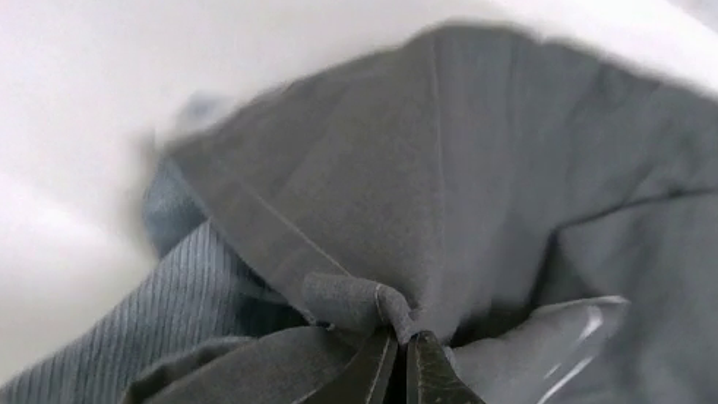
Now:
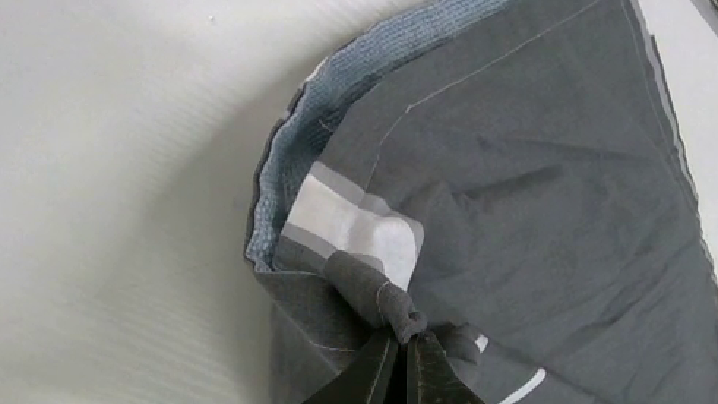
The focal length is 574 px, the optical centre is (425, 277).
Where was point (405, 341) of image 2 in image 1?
on the gripper
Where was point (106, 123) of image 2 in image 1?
[119, 261]
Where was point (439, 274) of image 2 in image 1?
hidden
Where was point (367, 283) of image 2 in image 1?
moved
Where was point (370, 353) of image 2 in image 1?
on the gripper
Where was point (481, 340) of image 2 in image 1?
out of view
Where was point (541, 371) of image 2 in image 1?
out of view
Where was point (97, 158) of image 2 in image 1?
[113, 286]
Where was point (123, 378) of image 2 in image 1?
out of view
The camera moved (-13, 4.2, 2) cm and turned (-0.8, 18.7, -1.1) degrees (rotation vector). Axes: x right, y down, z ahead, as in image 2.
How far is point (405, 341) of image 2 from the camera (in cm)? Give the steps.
Same point in image 1: it moves with the camera, so can't triangulate
Depth ~ 13.5 cm
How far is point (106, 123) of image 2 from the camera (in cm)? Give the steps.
Same point in image 1: (119, 261)
Lens distortion: small
Corrected for the turn = (119, 261) rotated by (0.8, -18.7, 1.1) degrees = (-185, 237)
Disparity in x = -185 - 106 = -291 px
Pixels from centre = -185 - 425 = -610 px
Depth = (focal length * move right - pixels from centre * move ahead) / disparity = (574 * (-13) - (-610) * 2) / (-291) = (-7462 - (-1220)) / (-291) = -6242 / (-291) = 21.5 cm
